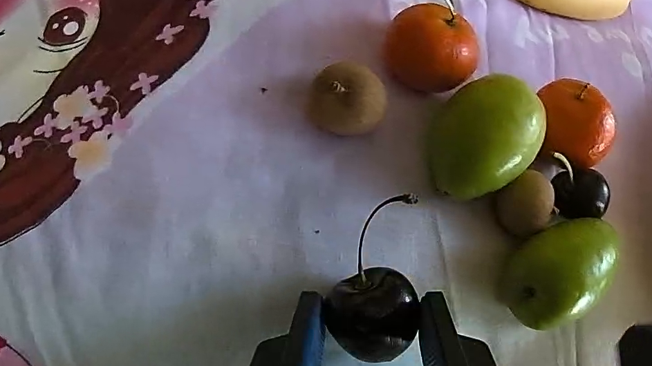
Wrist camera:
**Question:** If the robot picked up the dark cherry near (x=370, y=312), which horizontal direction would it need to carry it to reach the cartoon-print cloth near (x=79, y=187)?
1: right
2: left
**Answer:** 2

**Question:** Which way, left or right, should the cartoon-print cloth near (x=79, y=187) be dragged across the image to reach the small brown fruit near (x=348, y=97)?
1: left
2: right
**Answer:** 2

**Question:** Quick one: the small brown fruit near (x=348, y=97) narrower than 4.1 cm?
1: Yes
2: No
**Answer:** 1

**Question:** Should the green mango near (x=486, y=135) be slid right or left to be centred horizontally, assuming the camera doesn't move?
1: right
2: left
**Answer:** 2

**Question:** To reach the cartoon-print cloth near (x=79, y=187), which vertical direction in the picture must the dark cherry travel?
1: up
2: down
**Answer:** 1

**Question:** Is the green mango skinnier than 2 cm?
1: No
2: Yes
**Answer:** 1

